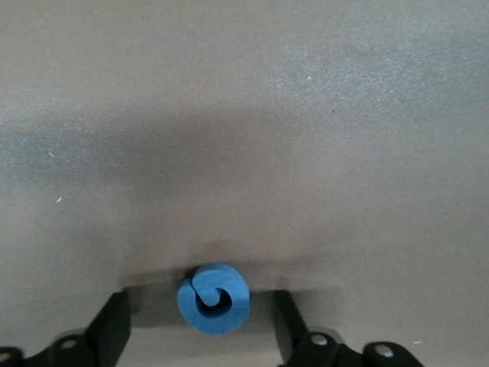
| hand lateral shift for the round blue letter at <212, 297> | Right: 0.7 cm. |
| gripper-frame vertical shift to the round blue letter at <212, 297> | Up: 1.2 cm. |
